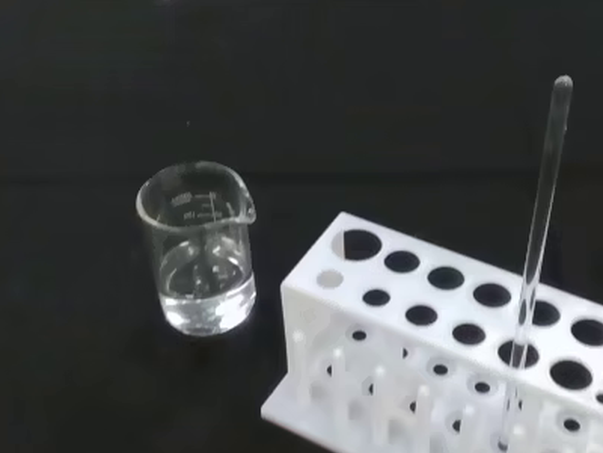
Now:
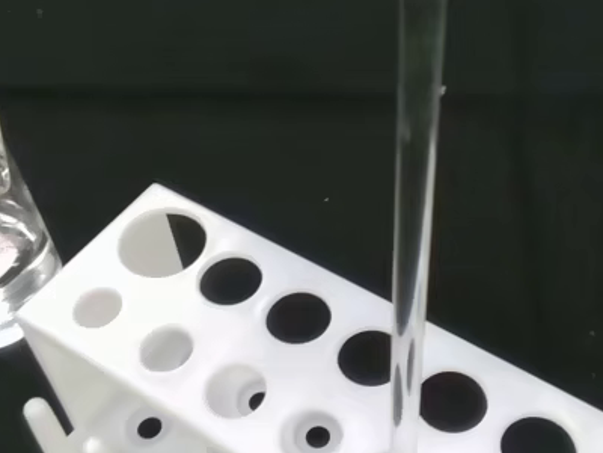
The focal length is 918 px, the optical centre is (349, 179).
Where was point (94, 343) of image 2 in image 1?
[333, 295]
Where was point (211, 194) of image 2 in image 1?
hidden
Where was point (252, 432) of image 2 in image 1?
[435, 333]
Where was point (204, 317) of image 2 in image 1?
[392, 280]
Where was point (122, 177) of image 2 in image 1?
[276, 228]
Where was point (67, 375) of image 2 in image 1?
[301, 325]
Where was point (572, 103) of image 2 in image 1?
[567, 172]
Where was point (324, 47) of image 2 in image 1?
[394, 142]
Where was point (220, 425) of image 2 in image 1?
[418, 330]
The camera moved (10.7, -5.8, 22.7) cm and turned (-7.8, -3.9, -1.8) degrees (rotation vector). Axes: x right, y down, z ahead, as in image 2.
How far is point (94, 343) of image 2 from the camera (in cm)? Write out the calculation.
Same point in image 1: (333, 295)
Lens distortion: small
Without the rotation = (333, 295) rotated by (7.8, 3.9, 1.8) degrees = (394, 170)
Shift in x = 394 − 94 = 300 px
Pixels from centre = 394 − 349 = 45 px
Depth = (focal length × move right − pixels from centre × move ahead) ÷ shift = (918 × 10.7 − 45 × 22.7) ÷ 300 = (9822.6 − 1021.5) ÷ 300 = 8801.1 ÷ 300 = 29.3 cm
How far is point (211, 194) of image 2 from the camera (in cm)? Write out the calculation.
Same point in image 1: hidden, so can't triangulate
Depth ≈ 46.1 cm
